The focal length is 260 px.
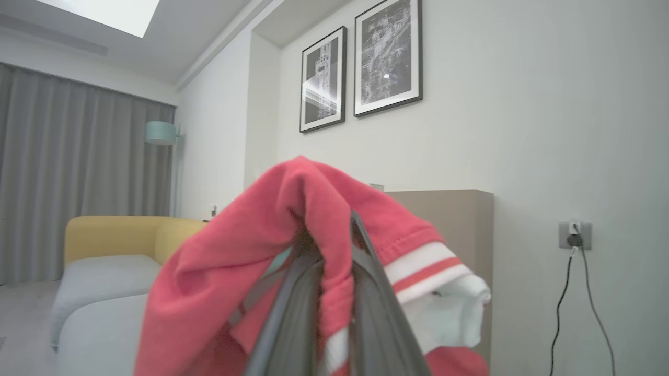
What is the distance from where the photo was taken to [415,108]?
4.137ft

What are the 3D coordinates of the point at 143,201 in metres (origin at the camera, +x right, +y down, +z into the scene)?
(-2.248, 0.022, 2.955)

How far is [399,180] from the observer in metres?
1.295

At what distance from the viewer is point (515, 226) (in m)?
0.941

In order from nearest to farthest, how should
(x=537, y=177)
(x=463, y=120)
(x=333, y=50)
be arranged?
(x=537, y=177)
(x=463, y=120)
(x=333, y=50)

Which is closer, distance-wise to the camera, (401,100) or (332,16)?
(401,100)

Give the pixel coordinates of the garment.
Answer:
(246, 251)

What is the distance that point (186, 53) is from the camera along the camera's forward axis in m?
2.531

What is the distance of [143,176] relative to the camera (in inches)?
116.43

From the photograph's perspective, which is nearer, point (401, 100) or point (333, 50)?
point (401, 100)

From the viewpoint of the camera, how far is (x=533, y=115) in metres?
0.929

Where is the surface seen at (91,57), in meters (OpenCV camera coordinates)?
(-2.569, -1.503, 2.548)

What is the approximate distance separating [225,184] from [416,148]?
1505mm

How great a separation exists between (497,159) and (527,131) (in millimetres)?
140

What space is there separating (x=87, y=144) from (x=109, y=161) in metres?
0.252

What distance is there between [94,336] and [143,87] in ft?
10.262

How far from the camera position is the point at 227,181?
2013 mm

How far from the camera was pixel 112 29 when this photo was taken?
2.170m
